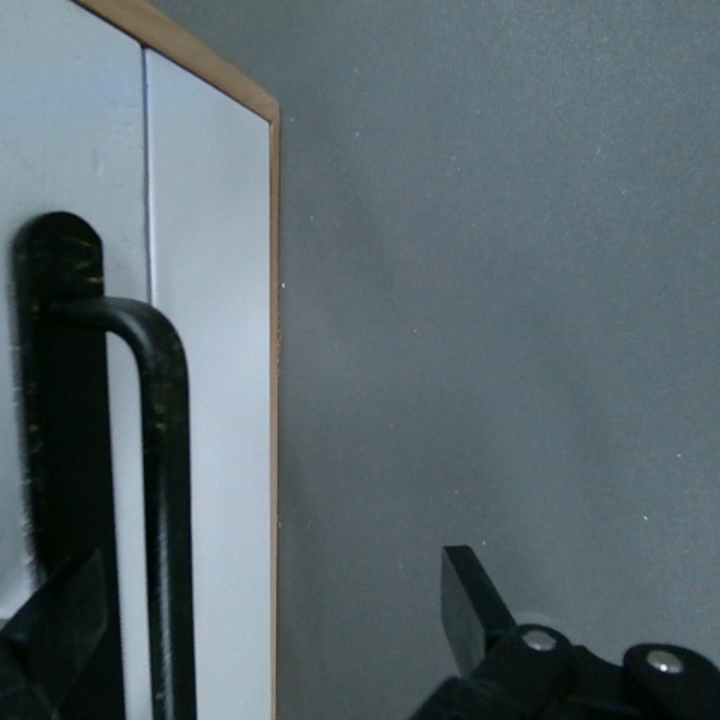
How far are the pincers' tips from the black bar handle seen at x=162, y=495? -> 45 millimeters.
